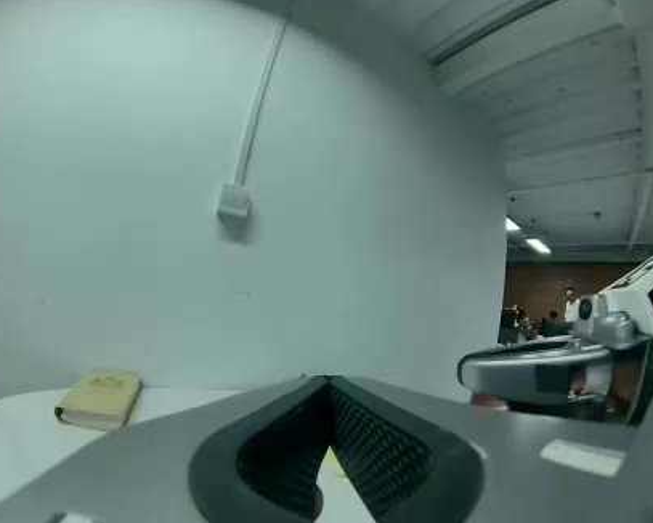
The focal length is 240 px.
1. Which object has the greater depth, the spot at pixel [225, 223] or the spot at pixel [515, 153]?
spot at pixel [515, 153]
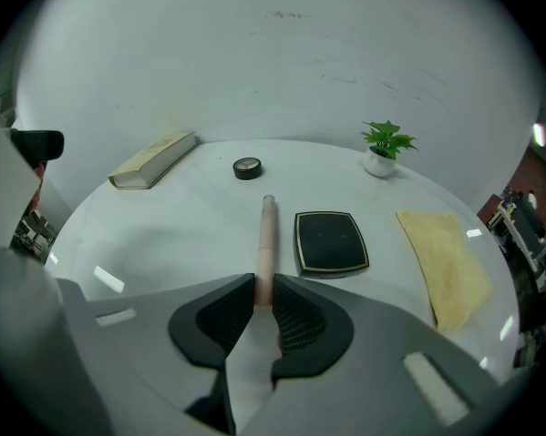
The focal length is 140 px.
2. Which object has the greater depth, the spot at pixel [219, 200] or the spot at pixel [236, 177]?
spot at pixel [236, 177]
